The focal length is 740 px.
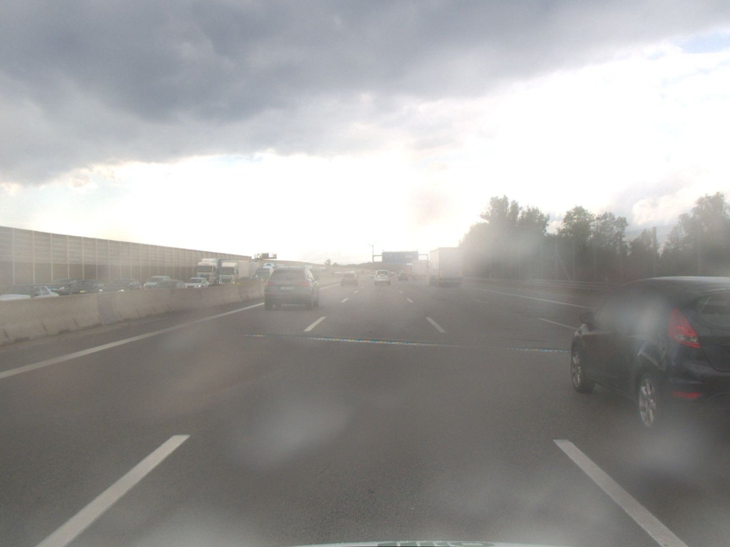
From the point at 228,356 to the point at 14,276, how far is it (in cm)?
6437

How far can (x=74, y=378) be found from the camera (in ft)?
35.5

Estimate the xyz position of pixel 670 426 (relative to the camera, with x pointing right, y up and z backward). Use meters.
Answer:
(3.07, -1.47, -7.28)

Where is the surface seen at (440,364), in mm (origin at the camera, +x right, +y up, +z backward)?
(1247, -1426, -12072)

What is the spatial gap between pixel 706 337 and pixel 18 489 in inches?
199

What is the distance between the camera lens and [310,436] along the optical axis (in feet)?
22.7

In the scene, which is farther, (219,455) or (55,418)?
(55,418)

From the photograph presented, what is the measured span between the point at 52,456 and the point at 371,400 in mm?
3771

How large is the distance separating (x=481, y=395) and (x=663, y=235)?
35.0m

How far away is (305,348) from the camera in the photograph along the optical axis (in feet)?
48.6

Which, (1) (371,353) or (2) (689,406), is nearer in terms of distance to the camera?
(2) (689,406)

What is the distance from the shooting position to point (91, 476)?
18.6 feet

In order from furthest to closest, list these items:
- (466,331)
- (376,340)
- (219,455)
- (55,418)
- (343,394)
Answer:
1. (466,331)
2. (376,340)
3. (343,394)
4. (55,418)
5. (219,455)

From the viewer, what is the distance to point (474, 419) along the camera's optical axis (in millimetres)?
7742

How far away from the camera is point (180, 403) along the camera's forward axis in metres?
8.67

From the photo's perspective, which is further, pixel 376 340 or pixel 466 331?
pixel 466 331

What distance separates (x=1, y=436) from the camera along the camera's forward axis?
704cm

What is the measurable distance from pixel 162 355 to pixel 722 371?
10.7 metres

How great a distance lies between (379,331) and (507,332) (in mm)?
3276

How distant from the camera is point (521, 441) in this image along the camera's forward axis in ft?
21.8

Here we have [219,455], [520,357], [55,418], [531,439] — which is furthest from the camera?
[520,357]

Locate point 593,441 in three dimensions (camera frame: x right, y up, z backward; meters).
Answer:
(2.10, -1.47, -6.67)

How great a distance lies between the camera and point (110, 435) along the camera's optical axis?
277 inches
